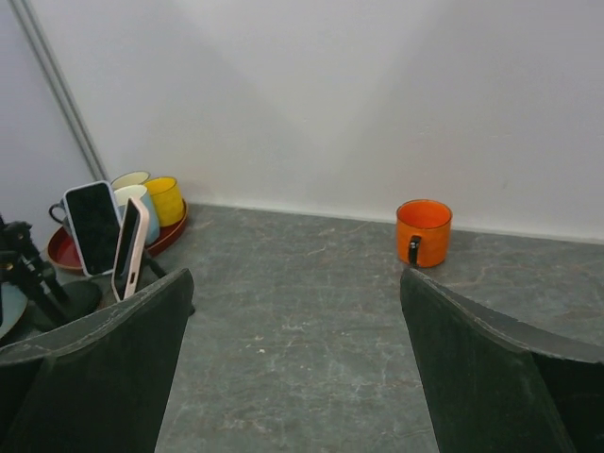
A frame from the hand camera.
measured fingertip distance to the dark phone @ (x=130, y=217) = 44 centimetres
